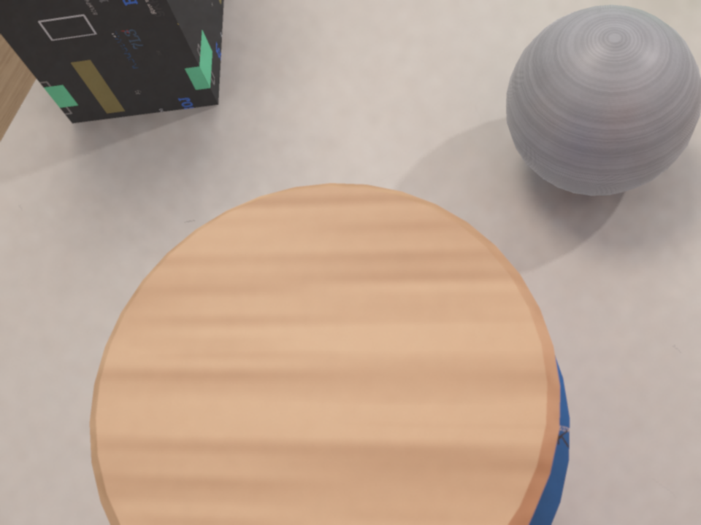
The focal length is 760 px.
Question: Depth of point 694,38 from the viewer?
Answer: Around 0.319m.

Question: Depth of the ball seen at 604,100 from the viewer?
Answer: Around 0.241m.

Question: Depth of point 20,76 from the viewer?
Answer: Around 1.551m.

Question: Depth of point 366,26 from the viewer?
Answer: Around 0.350m.

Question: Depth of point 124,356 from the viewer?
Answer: Around 0.123m.

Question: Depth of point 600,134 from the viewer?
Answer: Around 0.245m.

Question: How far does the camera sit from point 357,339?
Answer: Around 0.118m.

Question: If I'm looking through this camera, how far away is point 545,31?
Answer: Around 0.263m.

